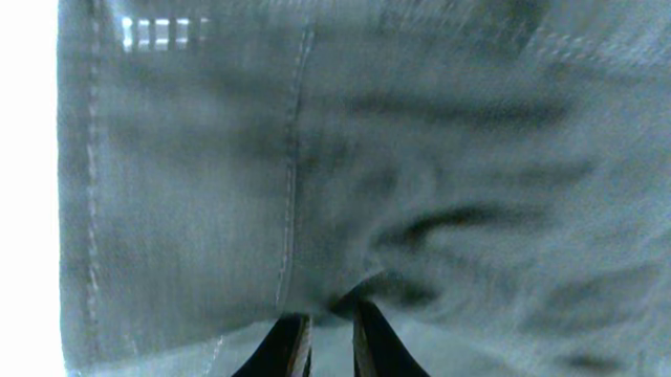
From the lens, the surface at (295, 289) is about 96 mm away.
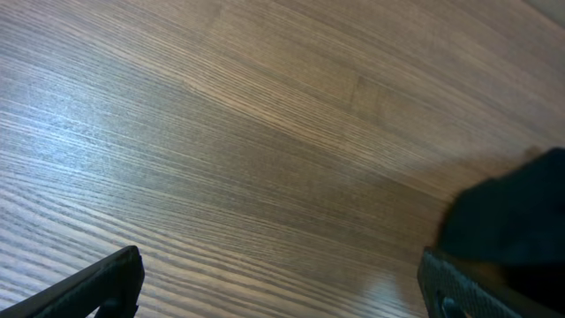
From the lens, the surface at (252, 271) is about 239 mm away.
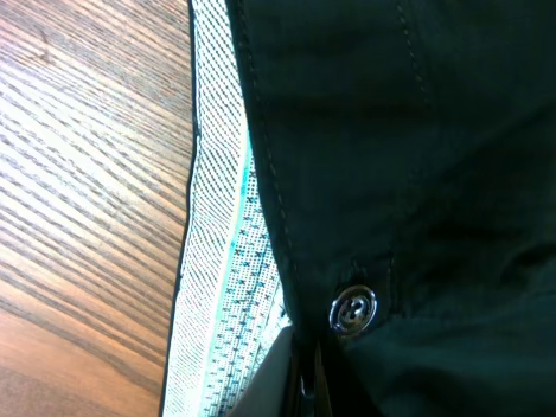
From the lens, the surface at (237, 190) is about 137 mm away.
